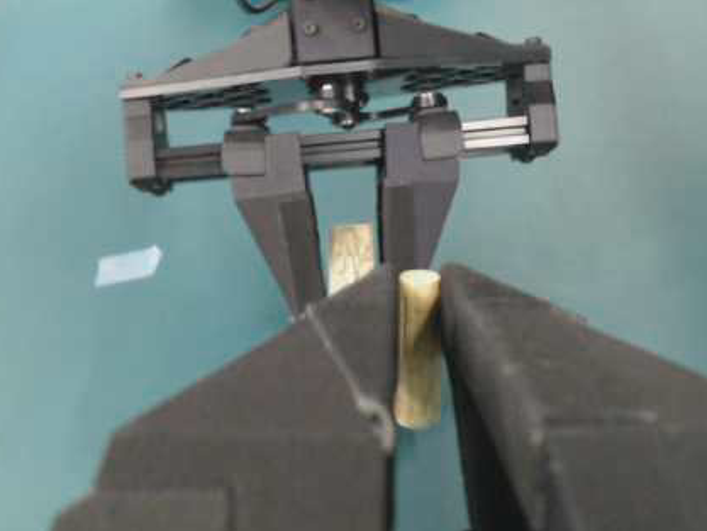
Find the real distance, not the image one, between the short cream dowel at pixel (416, 345) and the point at (587, 61). Round it.
Answer: 45 centimetres.
The point at (168, 78) is less than 80 centimetres from camera, true? (Y/N)
Answer: Y.
What's the distance between the point at (504, 124) and the point at (629, 94)? Round it.
Answer: 18 centimetres.
Which one is deeper in the image, the point at (445, 494) or the short cream dowel at pixel (416, 345)?
Answer: The point at (445, 494).
At what distance from the camera does the point at (629, 94) appear? Round it.
Answer: 55 centimetres.
